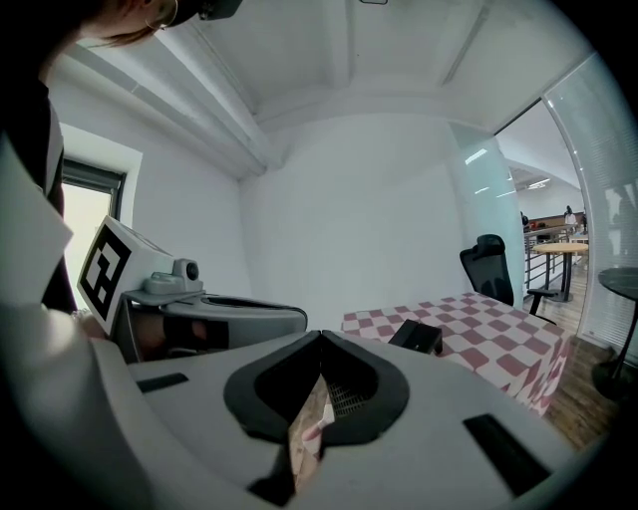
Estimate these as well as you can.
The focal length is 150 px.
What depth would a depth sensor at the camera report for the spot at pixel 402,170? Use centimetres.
roughly 120 centimetres
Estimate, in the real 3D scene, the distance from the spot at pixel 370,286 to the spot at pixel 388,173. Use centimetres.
roughly 105 centimetres
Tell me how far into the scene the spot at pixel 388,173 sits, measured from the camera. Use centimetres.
roughly 122 centimetres
